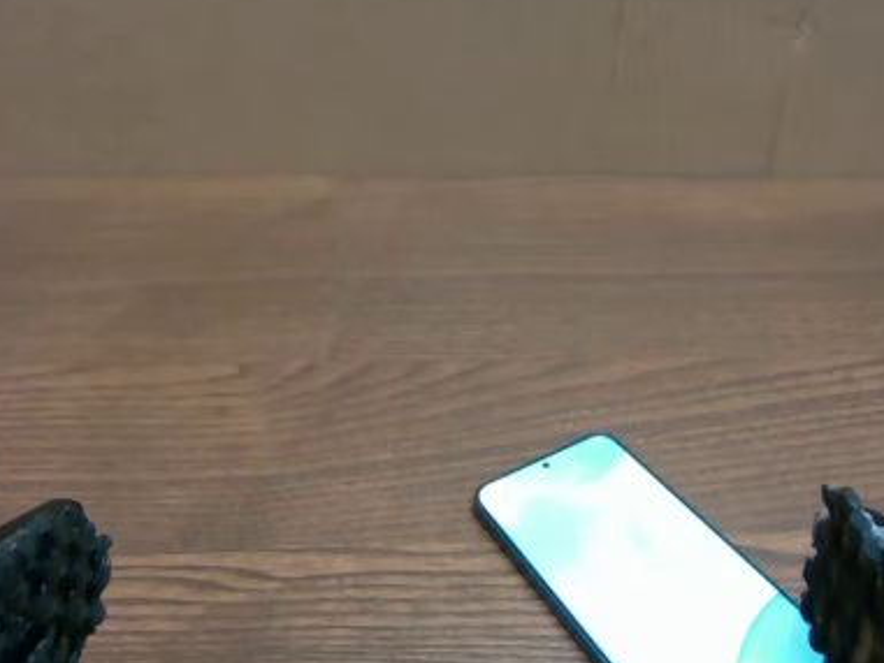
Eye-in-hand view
Relative to where the gripper currently aims, the phone @ (680, 620) lies 78 mm to the right and 156 mm down.
In the pointing direction, the distance still to close between the jaws and the phone @ (680, 620) is 115 mm.
